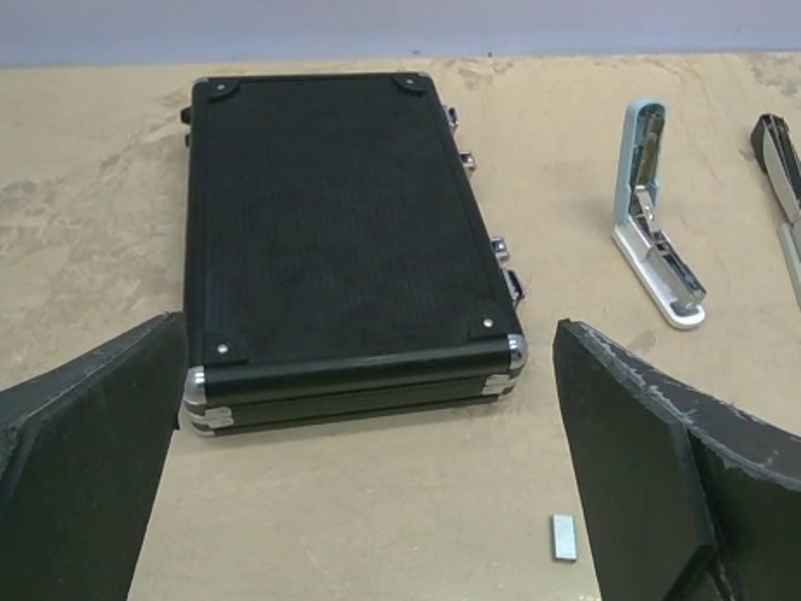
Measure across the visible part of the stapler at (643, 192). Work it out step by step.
Physical size: about 16.4 cm
Endpoints: (626, 113), (672, 325)
Apparent size = sqrt((672 - 626)^2 + (325 - 113)^2) = 217 px
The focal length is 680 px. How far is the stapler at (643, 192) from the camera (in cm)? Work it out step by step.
Distance = focal length * physical size / apparent size = 680 * 16.4 / 217 = 51.4 cm
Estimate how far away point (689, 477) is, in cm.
8.1
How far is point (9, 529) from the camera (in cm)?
8.0
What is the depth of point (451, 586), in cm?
36.5
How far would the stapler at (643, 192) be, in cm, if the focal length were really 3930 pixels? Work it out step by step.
Distance = focal length * physical size / apparent size = 3930 * 16.4 / 217 = 297.0 cm
